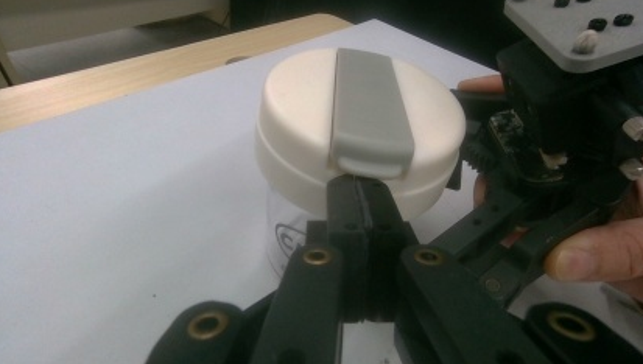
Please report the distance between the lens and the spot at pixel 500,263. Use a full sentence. Seen from the camera, the spot at pixel 500,263 lies at a depth of 11.6 centimetres.
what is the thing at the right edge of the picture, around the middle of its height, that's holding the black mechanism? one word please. hand
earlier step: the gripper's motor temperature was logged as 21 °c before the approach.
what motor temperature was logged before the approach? the motor temperature was logged as 21 °c.
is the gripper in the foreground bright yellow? no, the gripper in the foreground is black.
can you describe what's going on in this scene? a black gripper reaches in from the bottom toward a clear container with a round white lid that has a grey strip across it. the container stands on a white surface, with a wooden edge behind it. on the right, a person's hand is holding another black mechanical device.
